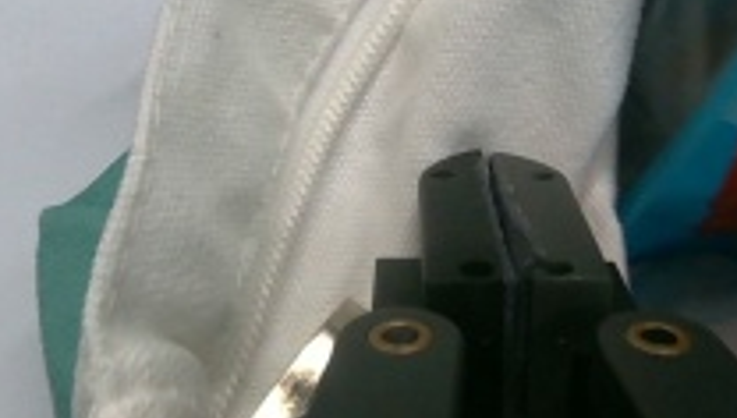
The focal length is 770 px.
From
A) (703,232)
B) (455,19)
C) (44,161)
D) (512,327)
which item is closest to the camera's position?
(512,327)

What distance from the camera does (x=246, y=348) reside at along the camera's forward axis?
0.121 m

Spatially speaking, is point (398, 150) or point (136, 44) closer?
point (398, 150)

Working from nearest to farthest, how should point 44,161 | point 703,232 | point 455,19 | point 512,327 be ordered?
1. point 512,327
2. point 455,19
3. point 703,232
4. point 44,161

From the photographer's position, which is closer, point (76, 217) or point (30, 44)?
point (76, 217)

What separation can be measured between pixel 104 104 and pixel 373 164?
9.5cm

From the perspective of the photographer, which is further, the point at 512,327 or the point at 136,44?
the point at 136,44

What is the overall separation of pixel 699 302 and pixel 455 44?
79 mm

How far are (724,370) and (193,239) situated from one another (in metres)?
0.070

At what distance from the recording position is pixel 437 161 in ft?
0.382

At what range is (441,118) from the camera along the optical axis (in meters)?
0.113

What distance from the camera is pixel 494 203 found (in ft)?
0.330

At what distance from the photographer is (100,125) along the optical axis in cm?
18.3

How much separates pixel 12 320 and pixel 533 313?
121 millimetres

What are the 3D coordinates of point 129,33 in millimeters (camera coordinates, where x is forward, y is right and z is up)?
(196, -58, 43)

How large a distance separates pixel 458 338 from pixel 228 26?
0.054 m

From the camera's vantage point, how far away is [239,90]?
10.7cm

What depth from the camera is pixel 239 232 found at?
11.4 centimetres

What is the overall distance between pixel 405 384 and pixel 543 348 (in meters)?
0.020

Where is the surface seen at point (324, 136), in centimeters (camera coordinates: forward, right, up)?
(11.3, -0.6, 1.0)

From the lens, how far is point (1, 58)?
19.1 cm

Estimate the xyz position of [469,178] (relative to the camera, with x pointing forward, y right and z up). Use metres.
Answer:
(0.105, 0.014, 0.004)

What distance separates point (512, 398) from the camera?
0.282 ft
